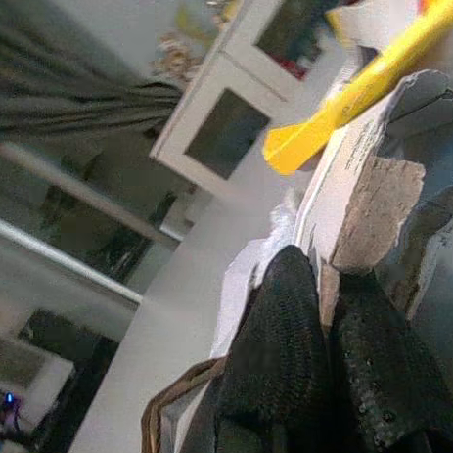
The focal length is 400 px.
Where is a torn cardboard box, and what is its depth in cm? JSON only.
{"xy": [395, 173], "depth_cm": 6.7}
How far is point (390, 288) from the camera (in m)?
0.109
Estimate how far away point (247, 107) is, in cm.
104.8
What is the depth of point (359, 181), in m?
0.069
